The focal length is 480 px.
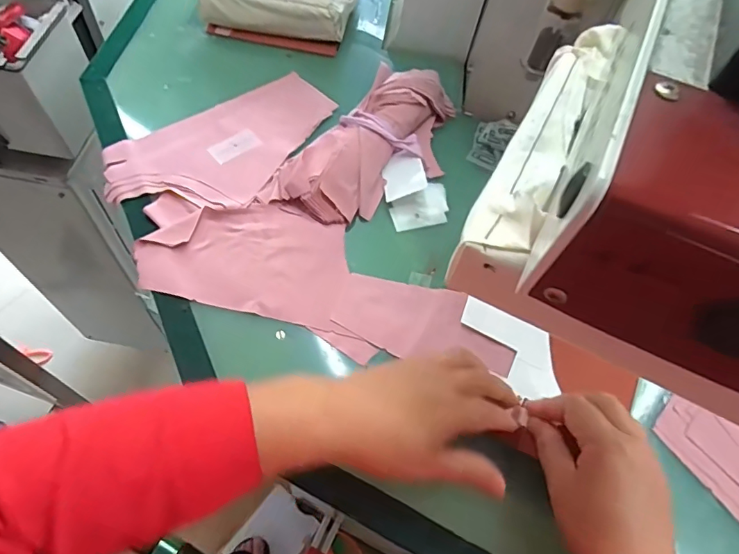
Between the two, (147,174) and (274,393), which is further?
(147,174)

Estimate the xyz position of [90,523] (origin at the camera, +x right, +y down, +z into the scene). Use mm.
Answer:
(-145, 128, 240)

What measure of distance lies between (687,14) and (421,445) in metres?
0.240

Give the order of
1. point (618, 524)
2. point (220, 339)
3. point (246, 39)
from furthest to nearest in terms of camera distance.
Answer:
1. point (246, 39)
2. point (220, 339)
3. point (618, 524)

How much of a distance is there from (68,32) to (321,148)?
1.432ft

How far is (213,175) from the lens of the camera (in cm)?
45.0

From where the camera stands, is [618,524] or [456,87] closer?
[618,524]

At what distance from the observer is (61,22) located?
588 mm

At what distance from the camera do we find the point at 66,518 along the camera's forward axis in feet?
0.770

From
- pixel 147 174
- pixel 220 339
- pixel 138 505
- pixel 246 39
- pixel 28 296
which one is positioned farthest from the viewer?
pixel 28 296

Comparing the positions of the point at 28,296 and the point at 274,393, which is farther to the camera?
the point at 28,296

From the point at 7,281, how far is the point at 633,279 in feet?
6.282

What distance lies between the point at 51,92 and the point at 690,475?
30.44 inches

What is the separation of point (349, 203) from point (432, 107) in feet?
0.494

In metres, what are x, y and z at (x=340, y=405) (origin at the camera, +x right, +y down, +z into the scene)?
(-0.018, 0.077, 0.288)

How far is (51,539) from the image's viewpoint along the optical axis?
0.764 feet

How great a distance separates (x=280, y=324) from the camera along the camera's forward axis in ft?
1.268

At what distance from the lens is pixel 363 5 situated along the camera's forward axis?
0.622m

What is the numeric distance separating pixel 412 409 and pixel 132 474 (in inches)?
6.34

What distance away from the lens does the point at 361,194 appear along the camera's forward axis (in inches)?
17.47

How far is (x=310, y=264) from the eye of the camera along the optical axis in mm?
413

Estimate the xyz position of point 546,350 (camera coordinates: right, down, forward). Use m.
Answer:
(0.139, 0.059, 0.392)

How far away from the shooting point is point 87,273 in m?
1.812
